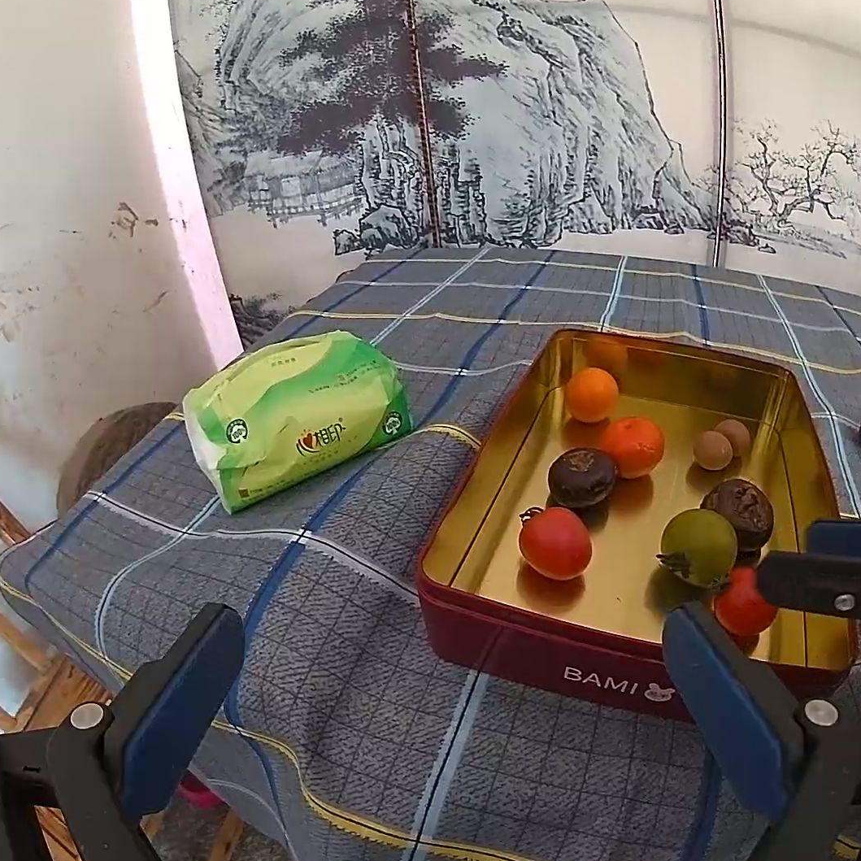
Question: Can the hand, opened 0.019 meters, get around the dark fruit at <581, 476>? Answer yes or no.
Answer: no

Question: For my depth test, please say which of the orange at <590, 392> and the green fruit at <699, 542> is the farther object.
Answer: the orange

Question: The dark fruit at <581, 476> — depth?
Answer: 0.259 meters

